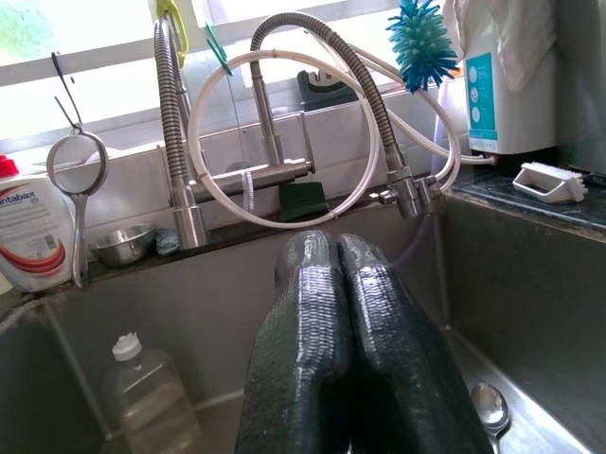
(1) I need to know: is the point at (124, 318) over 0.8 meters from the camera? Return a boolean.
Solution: False
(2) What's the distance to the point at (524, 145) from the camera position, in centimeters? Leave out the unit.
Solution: 44
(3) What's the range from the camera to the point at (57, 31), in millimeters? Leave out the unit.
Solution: 525
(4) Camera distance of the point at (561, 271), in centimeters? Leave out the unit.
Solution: 33
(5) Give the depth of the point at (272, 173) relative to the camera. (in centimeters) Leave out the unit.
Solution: 48
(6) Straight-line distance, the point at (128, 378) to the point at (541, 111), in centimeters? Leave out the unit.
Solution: 56
